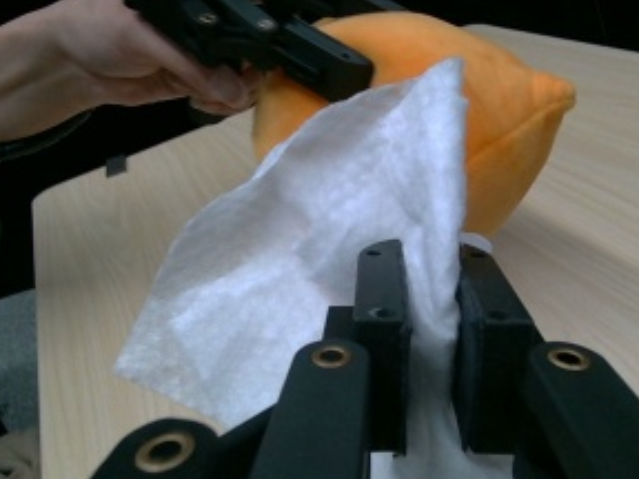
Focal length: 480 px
The distance separating the white wipe at (313,253) and the point at (566,160) is roughly 31.2 centimeters.
The point at (444,149) sits 9.7 centimeters from the camera.
The distance of the point at (382,258) from the point at (116,191) is about 45.9 centimeters.
In the depth comparison of the white wipe at (313,253) and the point at (637,351), the closer one is the white wipe at (313,253).
